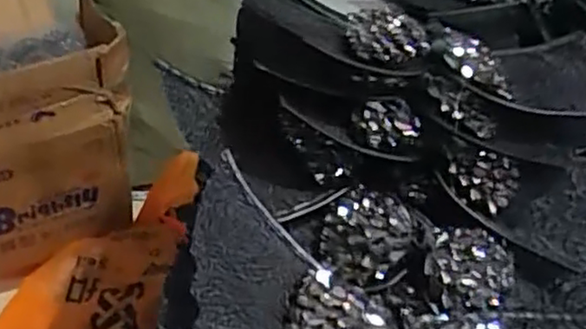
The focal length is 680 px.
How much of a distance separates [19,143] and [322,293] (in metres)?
0.82

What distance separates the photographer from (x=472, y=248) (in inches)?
13.18

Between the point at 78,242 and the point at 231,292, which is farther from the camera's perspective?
the point at 78,242

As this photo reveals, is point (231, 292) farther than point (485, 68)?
No

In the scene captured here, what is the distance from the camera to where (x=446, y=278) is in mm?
327

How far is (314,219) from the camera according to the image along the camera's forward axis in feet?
1.14

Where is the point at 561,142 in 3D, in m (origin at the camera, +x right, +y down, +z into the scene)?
(0.133, -0.011, 0.353)

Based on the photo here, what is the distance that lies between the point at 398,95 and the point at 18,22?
3.179 feet

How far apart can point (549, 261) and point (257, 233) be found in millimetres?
141

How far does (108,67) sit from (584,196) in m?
0.79

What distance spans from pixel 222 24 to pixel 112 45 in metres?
0.24

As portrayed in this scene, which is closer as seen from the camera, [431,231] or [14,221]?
[431,231]

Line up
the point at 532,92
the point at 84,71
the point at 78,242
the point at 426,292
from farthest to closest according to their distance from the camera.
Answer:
the point at 78,242
the point at 84,71
the point at 532,92
the point at 426,292

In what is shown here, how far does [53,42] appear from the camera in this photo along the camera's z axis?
108.2 centimetres

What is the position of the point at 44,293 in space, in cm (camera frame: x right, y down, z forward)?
(-39.5, 20.6, 105.6)

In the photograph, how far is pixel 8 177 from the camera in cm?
101.0

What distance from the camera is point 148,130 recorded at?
1.32 metres

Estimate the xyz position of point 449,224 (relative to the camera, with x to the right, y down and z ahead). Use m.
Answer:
(0.076, 0.029, 0.345)

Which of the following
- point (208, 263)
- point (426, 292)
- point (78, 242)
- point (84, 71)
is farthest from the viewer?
point (78, 242)

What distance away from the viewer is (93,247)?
3.656 ft

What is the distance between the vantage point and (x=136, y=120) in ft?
4.35

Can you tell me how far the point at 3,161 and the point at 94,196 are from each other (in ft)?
0.59

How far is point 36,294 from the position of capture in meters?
1.04
